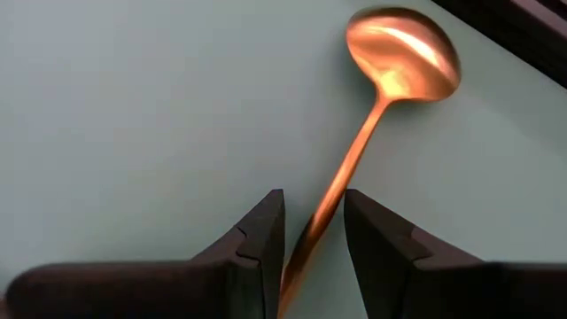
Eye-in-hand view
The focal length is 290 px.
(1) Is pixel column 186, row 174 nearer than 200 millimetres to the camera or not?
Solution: yep
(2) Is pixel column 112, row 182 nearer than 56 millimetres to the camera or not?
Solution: nope
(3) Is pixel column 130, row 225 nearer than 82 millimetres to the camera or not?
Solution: nope
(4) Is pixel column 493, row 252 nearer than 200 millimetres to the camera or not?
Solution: yep
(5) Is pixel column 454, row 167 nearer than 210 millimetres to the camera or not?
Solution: yep
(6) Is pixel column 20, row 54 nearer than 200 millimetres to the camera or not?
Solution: yep
